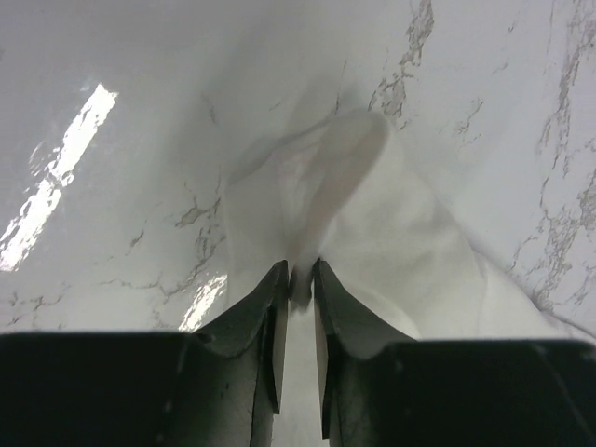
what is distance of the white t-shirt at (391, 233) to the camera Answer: 6.7 in.
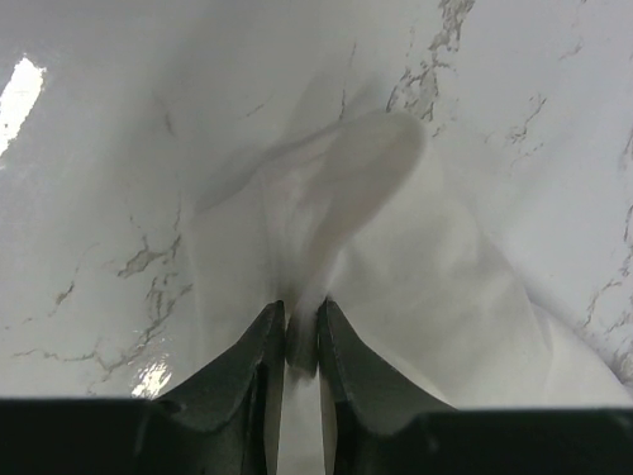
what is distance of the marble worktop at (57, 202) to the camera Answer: 5.0 in.
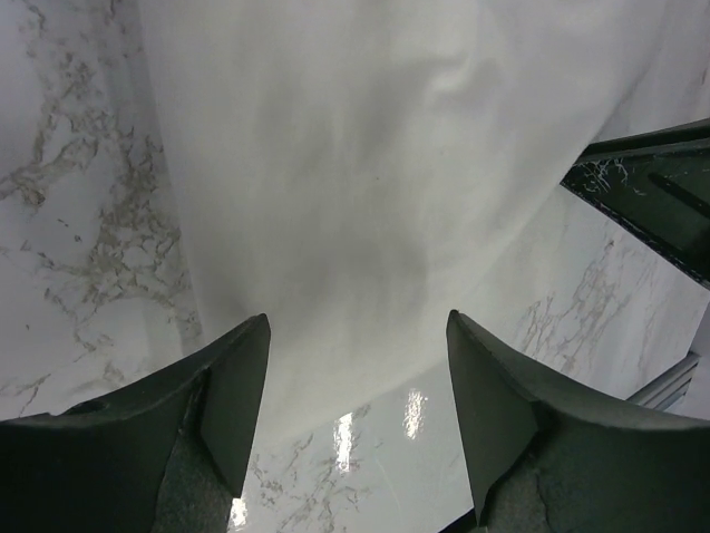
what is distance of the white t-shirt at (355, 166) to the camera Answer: 6.6 in.
